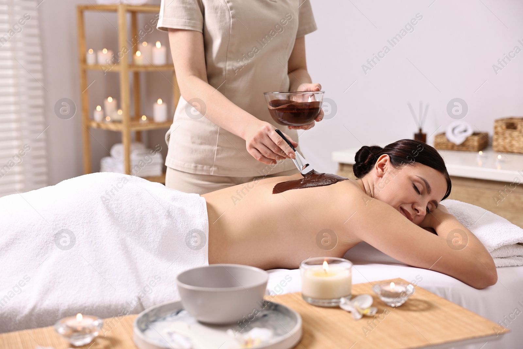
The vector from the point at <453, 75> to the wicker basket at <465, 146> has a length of 1.0ft.
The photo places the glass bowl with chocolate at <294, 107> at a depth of 6.1ft.
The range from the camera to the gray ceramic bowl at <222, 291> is 4.2ft.
